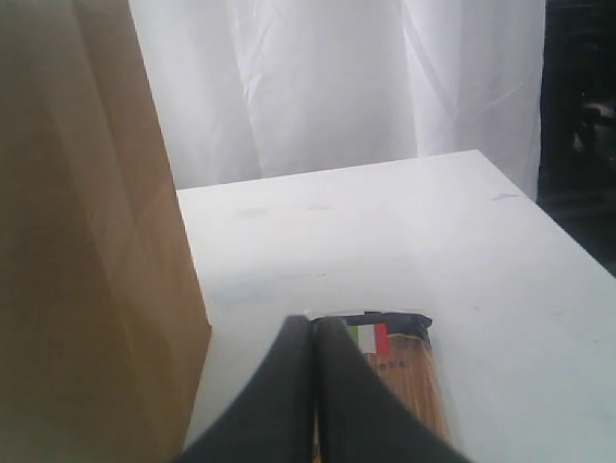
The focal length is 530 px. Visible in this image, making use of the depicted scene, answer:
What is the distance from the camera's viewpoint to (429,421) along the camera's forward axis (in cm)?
31.4

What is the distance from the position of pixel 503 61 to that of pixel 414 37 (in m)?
0.128

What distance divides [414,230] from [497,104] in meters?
0.316

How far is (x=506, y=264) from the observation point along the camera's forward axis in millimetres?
482

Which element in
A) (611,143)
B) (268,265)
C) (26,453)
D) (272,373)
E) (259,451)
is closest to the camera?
(259,451)

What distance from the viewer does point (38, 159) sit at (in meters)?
0.228

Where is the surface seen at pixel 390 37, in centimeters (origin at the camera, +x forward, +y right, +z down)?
(72.5, 11.2, -26.4)

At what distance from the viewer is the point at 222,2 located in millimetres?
718

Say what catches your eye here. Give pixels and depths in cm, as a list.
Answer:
- packet [413,374]: 34.8 cm

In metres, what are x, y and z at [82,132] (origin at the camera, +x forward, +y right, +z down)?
(0.238, -0.100, -0.044)

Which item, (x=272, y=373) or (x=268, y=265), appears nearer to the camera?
(x=272, y=373)

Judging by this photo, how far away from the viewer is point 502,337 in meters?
0.396

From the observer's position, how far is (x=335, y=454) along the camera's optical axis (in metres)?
0.076

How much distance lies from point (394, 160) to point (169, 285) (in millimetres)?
539

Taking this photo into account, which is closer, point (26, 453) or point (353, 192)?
point (26, 453)

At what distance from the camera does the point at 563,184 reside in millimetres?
1791

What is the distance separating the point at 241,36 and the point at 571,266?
0.515m

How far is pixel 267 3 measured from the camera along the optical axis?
0.714m
